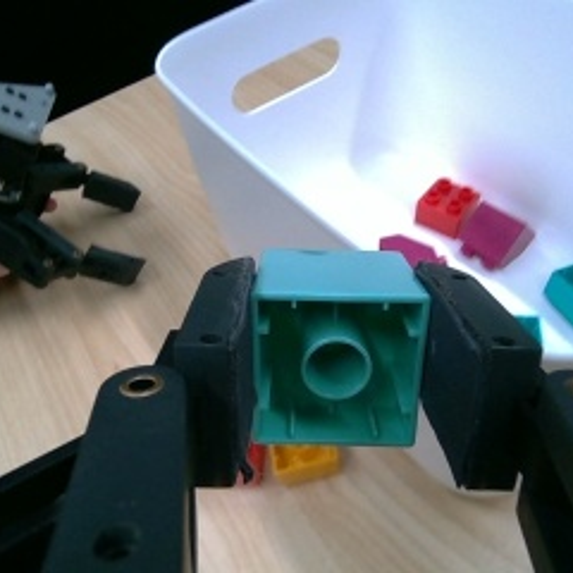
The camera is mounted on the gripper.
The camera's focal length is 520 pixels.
[request] Tell me the width of the red block at (450, 199) in the real world. [mm]
[reply] About 33 mm, judging by the image.
[request] How far into the scene is the red block at (450, 199), counting from the camera? [mm]
[reply] That's 345 mm.
